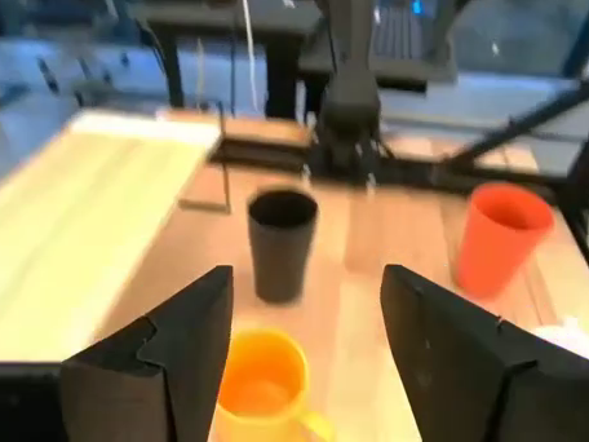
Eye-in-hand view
With fingers that open to 10 cm, is the black cup narrow enough for the gripper to close around it? -> Yes
Work out the camera-relative left/right, up/down and forward/back move that takes the black cup at (283, 241) to the spot where the orange mug at (261, 378) is. Roughly is fine. -> Left 2 cm / down 14 cm / back 1 cm
